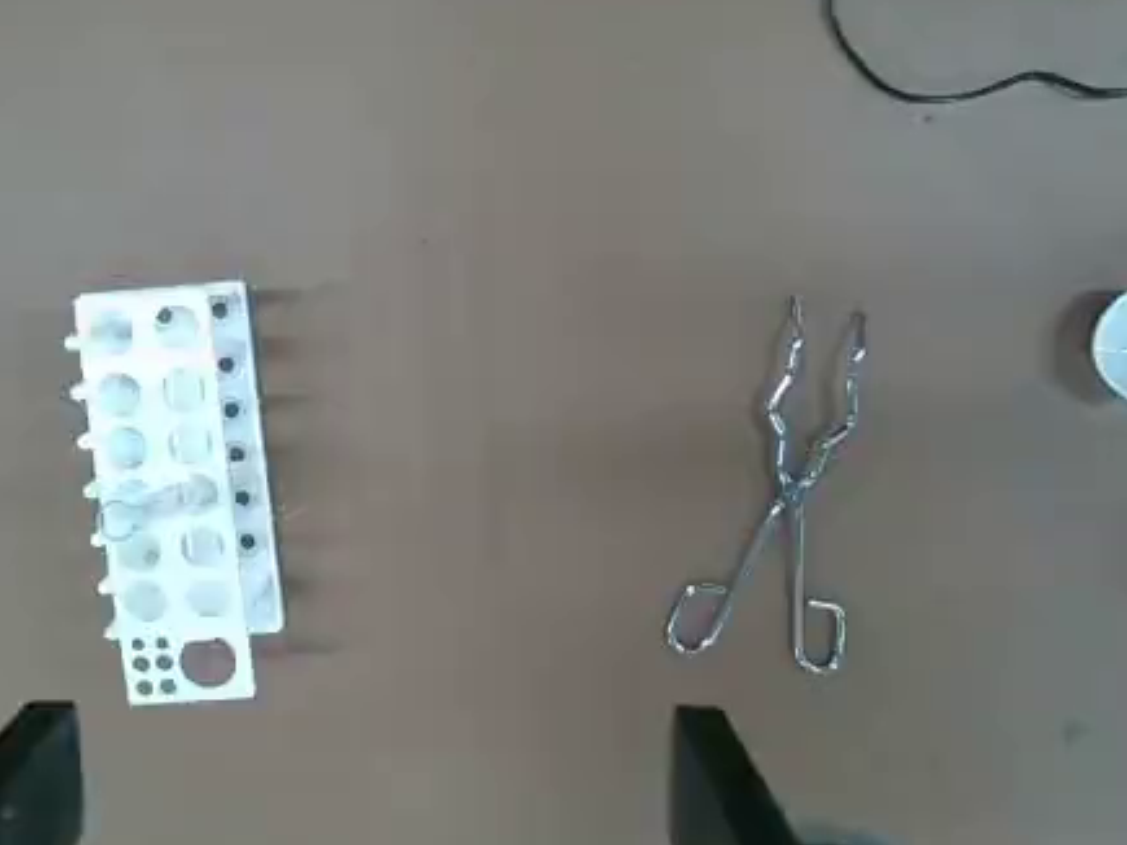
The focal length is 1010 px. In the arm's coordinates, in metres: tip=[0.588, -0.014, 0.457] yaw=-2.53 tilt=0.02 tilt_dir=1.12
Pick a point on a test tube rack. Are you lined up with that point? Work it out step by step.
Test tube rack: pixel (180, 496)
Going straight down, the gripper lands at: (447, 374)
Error right in the image ~ -0.138 m
Error up in the image ~ -0.054 m
Image right, in the arm's axes = (cos(yaw), sin(yaw)) = (cos(-2.53), sin(-2.53)) = (-0.819, -0.574)
Image up, in the arm's axes = (-sin(yaw), cos(yaw)) = (0.574, -0.819)
Move = error right * image right + error up * image up = -0.138 * (-0.819, -0.574) + (-0.054) * (0.574, -0.819) = (0.082, 0.123) m
Target = tip + move = (0.588, -0.014) + (0.082, 0.123) = (0.670, 0.109) m
Length of the move = sqrt(0.082**2 + 0.123**2) = 0.148 m
Lined up (within 0.02 m)? 0.148 >= 0.02, so no
